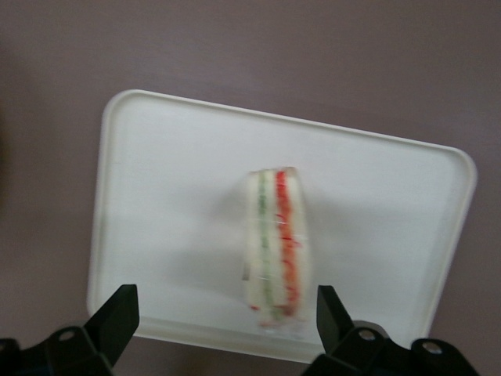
<question>How is the sandwich positioned relative to the camera? Give its x, y, z in metres, where the axes are x right, y down, z forward.</question>
<answer>(0.021, 0.046, 0.267)</answer>
